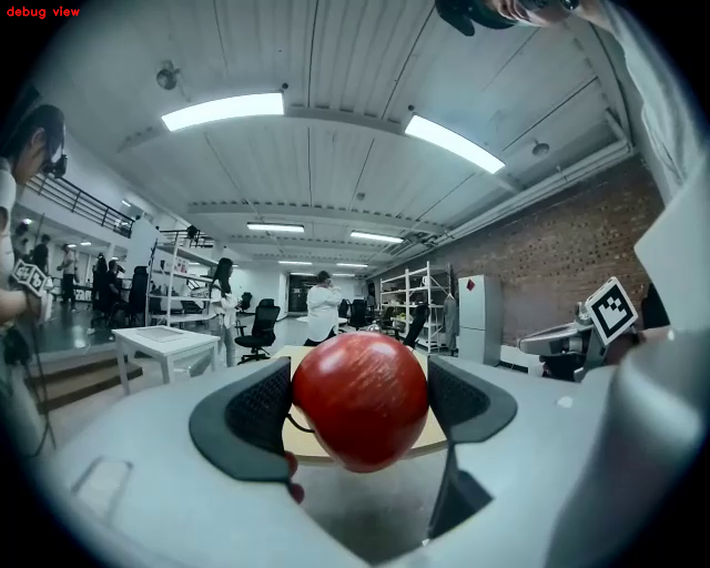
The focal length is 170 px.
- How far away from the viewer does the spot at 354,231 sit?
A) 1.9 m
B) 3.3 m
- B
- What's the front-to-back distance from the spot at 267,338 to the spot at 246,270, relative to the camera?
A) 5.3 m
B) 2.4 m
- B
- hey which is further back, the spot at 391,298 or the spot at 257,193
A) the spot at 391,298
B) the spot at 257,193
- A
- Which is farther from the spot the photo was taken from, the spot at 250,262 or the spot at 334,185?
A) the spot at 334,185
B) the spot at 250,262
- B
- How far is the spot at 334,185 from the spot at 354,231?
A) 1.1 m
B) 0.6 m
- A
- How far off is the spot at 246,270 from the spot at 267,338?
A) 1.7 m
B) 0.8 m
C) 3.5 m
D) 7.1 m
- C
